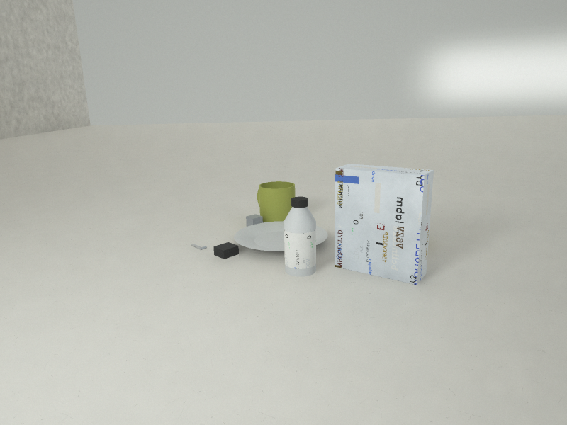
Input: Out of the block at pixel x=254, y=219 and the bottle at pixel x=300, y=239, which is closer in?
Output: the bottle
Input: I'd like to know the distance between the bottle at pixel x=300, y=239 and the box at pixel x=383, y=220. Answer in inches.
Output: 5.8 inches
Input: Which is further off, the point at x=302, y=197 or the point at x=278, y=193?
Output: the point at x=278, y=193
Input: what is distance between the block at pixel x=254, y=219 and the point at x=302, y=197
Answer in inches.
Output: 11.5 inches
Input: how far away is the box at pixel x=383, y=220 from the camera in this shot
Answer in inches.
Output: 28.4 inches
Input: whats closer to the camera the point at x=268, y=222 or the point at x=363, y=235
Output: the point at x=363, y=235
Input: For my depth test, please say which of the point at x=327, y=224 and the point at x=298, y=210 is the farther object.
Output: the point at x=327, y=224
Input: How far does the point at x=278, y=193 sit from the point at x=363, y=235 in inches?
Output: 12.9 inches
